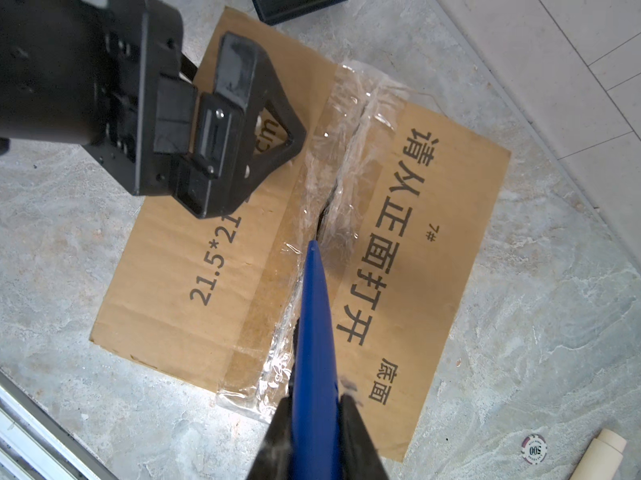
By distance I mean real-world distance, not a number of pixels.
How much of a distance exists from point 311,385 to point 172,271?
12.7 cm

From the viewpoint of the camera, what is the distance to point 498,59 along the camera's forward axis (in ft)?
1.39

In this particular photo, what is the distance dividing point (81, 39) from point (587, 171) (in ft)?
1.96

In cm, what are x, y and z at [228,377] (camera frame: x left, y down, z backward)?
(5.8, 8.1, -16.2)

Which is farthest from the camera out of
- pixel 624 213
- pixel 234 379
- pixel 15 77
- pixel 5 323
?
pixel 624 213

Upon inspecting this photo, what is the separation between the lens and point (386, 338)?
0.17m

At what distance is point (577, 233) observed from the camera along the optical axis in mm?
429

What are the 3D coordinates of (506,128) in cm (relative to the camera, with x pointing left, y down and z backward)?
(-27.3, -15.1, -42.0)

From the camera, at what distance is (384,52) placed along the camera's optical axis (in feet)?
1.29

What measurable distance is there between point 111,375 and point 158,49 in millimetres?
364

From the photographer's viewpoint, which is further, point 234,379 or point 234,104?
point 234,379

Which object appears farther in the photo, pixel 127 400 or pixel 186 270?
pixel 127 400

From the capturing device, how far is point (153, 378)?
0.32 m

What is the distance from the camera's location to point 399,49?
1.306 feet

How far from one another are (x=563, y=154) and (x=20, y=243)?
74.3 centimetres

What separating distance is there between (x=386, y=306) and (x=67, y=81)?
17.8cm

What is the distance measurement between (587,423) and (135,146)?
644mm

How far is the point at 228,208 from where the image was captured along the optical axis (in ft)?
0.42

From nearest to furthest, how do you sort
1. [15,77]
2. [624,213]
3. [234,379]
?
[15,77] < [234,379] < [624,213]

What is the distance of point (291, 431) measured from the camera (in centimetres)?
6.7

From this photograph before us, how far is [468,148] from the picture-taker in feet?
0.61

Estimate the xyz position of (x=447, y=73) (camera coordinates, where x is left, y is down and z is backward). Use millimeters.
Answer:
(-179, -220, -408)

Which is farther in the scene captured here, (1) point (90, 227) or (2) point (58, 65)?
(1) point (90, 227)
